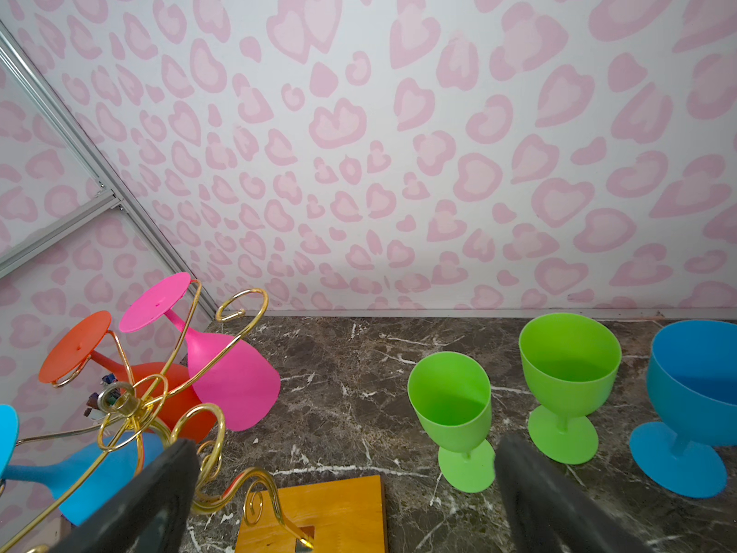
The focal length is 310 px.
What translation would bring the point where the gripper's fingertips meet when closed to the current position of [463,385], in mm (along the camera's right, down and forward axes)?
(116, 67, 273)

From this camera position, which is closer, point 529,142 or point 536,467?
point 536,467

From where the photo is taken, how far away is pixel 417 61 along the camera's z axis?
0.42 m

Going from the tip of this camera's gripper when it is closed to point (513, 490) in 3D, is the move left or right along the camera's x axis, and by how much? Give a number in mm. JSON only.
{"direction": "right", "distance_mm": 48}

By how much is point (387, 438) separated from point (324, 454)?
10.6 centimetres

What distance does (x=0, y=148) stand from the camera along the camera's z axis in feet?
1.78

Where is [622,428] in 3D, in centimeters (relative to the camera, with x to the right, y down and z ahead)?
(31.1, 17.6, 40.7)

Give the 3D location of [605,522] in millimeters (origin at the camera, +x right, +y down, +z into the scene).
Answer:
(47, 46, 65)

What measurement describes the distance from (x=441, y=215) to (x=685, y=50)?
30.4cm

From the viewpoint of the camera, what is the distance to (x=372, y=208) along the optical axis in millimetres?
568

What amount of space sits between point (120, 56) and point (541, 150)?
713 mm

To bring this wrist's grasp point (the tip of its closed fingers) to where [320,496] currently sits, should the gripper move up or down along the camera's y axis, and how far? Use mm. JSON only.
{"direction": "down", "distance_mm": 236}

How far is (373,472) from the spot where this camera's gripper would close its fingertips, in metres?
0.42

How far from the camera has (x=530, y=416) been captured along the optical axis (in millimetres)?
445

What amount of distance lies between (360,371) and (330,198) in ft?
1.02

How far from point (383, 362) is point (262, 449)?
0.26 m

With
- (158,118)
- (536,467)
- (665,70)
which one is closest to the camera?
(536,467)

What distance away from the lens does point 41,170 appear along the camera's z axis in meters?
0.60

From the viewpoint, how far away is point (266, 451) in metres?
0.53

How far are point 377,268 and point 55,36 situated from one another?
28.57 inches

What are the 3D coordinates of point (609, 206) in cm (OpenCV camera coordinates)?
(33.1, -9.1, 45.8)

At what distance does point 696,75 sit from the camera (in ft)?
1.17

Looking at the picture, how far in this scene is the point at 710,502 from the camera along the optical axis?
34.2 cm

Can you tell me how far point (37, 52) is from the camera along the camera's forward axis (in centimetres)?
55.4

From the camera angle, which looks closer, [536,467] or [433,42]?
[536,467]

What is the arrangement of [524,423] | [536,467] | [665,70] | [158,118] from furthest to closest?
[158,118], [524,423], [665,70], [536,467]

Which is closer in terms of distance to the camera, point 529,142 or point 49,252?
point 529,142
